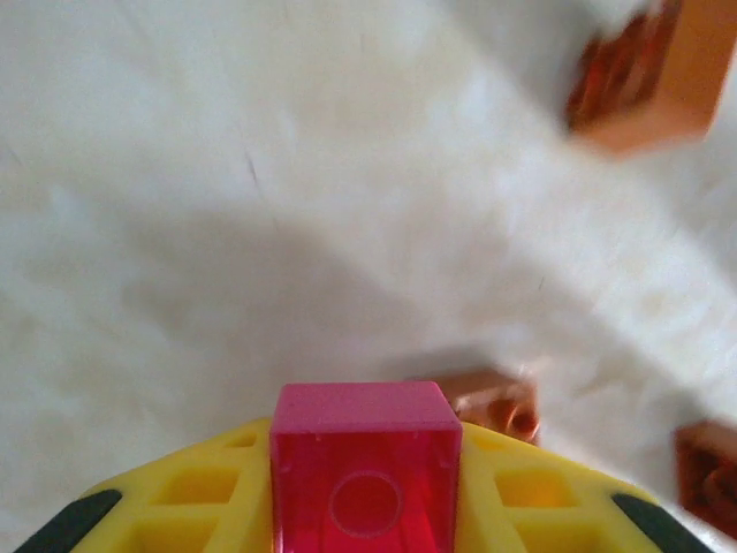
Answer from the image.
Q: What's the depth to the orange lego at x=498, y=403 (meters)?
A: Approximately 0.118 m.
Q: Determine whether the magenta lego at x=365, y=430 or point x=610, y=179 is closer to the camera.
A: The closer one is the magenta lego at x=365, y=430.
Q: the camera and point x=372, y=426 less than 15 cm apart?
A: Yes
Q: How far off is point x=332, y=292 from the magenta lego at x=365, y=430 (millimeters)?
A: Looks like 59 mm.
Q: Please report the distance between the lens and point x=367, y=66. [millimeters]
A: Maybe 124 mm.
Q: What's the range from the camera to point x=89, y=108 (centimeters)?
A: About 10.9 cm from the camera.
